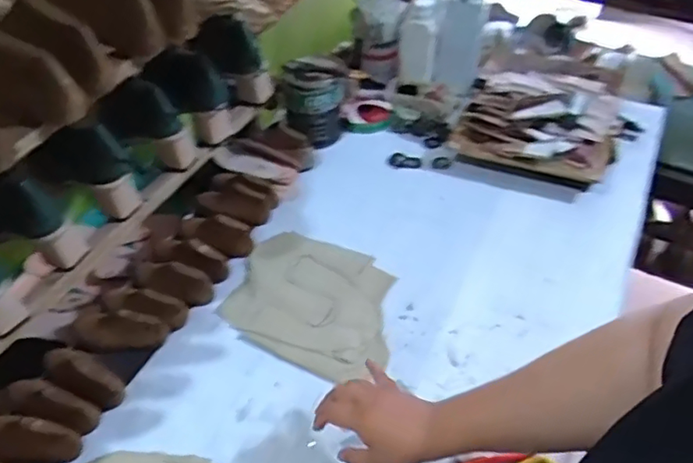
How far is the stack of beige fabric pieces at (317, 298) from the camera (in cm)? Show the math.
Edge pixels: (233, 290), (387, 363)
True size ≈ 25.1 cm
Size in pixels = sqrt((387 - 233)^2 + (363 - 290)^2) = 170 px
Focal length ≈ 570 px
Distance from the camera = focal length * true size / size in pixels = 570 * 25.1 / 170 = 84.2 cm
